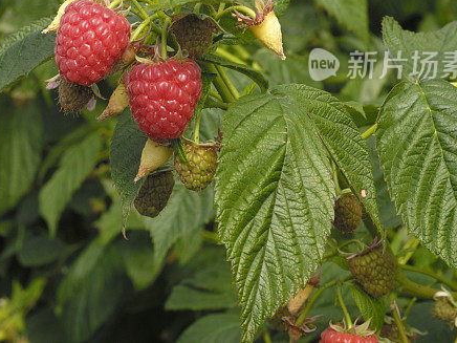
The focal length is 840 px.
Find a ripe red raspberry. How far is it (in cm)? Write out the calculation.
Pixel: (89, 41)
Edge pixels: (74, 82), (103, 5)
Span in pixels = √((103 − 74)² + (82 − 5)²) = 82 px
Real span ≈ 2.0 cm
Distance = focal length × real span / span in pixels = 840 × 2.0 / 82 = 20.5 cm
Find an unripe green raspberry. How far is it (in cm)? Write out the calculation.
Pixel: (373, 271)
Edge pixels: (365, 250), (384, 294)
Span in pixels = √((384 − 365)² + (294 − 250)²) = 48 px
Real span ≈ 1.3 cm
Distance = focal length × real span / span in pixels = 840 × 1.3 / 48 = 22.8 cm
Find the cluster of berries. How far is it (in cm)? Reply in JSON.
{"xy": [137, 87], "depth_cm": 20.4}
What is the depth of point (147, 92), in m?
0.201
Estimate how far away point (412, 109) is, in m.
0.223
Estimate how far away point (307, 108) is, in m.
0.213
